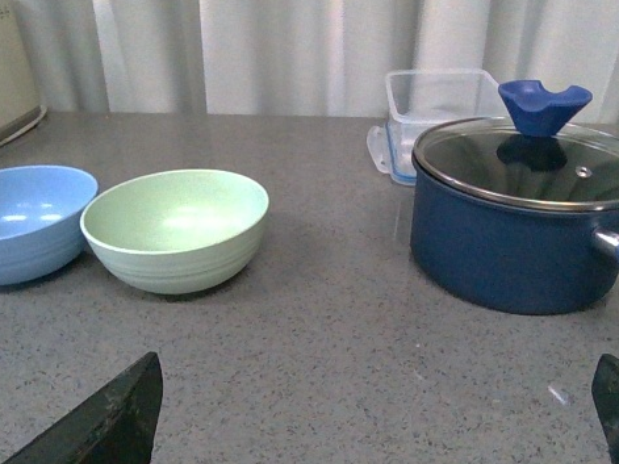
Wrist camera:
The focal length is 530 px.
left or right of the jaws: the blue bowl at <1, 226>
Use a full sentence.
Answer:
With the gripper as reference, the blue bowl at <1, 226> sits to the left.
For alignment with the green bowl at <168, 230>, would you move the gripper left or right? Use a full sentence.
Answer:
Horizontally, the green bowl at <168, 230> is offset from the gripper to the left.
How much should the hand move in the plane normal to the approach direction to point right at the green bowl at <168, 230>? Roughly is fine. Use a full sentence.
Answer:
To center the green bowl at <168, 230> on the tool axis, the gripper moves 14 centimeters to the left and 14 centimeters down.
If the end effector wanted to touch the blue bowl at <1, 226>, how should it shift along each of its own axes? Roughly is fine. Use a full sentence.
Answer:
The fingertips will meet the blue bowl at <1, 226> after a gripper-frame move of 28 centimeters to the left, 13 centimeters down and 32 centimeters forward.
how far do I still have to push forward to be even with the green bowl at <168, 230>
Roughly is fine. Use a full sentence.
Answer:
Depth-wise, along the approach, the green bowl at <168, 230> lies in front of the fingers by 31 centimeters.
